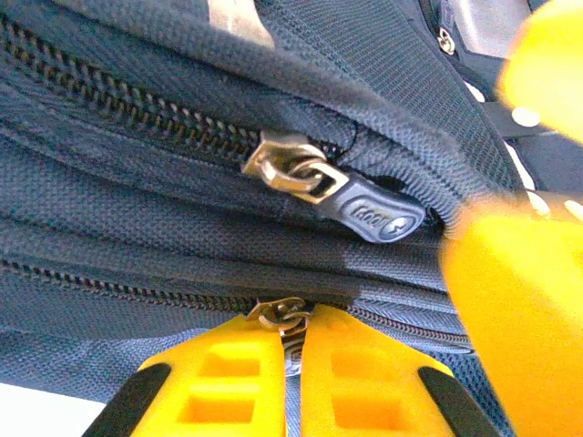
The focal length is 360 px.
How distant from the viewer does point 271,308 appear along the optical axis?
0.278 feet

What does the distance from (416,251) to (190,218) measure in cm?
5.6

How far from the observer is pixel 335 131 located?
0.065 meters

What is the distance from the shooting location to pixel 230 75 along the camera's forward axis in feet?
0.187

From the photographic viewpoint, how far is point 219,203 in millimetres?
74

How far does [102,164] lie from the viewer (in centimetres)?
6.4

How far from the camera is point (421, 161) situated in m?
0.069

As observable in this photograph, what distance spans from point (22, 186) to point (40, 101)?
0.056 ft

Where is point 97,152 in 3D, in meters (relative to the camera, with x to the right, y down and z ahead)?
(-0.034, -0.011, 0.062)

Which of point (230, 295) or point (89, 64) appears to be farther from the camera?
point (230, 295)

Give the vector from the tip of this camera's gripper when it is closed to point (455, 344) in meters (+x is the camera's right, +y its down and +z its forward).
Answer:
(0.049, 0.009, 0.013)

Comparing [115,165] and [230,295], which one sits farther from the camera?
[230,295]

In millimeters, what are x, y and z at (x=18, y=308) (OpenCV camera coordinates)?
(-58, 19, 75)

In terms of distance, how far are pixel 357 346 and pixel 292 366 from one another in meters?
0.022

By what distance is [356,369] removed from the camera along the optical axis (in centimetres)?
6.9

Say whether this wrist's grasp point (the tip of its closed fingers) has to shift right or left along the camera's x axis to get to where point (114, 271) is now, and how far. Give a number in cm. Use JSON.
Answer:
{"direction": "left", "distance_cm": 3.8}

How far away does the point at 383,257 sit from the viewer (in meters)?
0.088

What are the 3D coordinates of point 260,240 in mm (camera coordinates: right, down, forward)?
(-7, 5, 78)

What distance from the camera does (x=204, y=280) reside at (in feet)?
0.249

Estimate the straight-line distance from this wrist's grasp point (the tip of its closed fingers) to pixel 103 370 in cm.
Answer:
5.6

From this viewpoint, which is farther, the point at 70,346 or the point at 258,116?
the point at 70,346

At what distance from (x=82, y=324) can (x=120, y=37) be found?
0.210ft

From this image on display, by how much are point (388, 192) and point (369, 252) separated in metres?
0.020

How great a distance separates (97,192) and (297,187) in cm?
3.8
